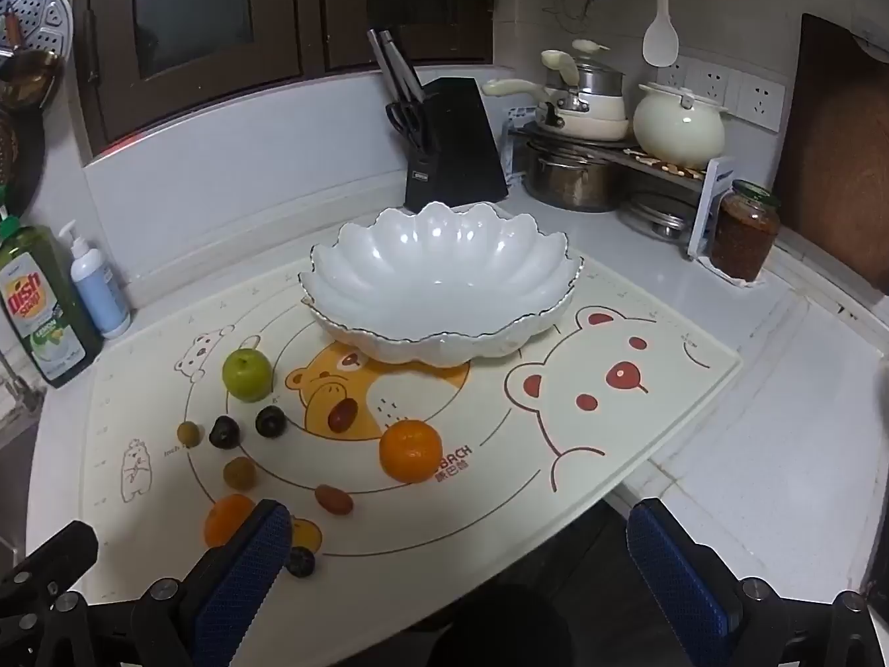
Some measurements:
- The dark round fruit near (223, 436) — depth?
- 301 millimeters
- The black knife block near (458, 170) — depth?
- 594 millimeters
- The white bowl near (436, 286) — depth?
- 473 millimeters
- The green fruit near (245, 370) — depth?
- 327 millimeters
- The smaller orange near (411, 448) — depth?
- 280 millimeters
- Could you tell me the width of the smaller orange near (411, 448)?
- 45 millimeters
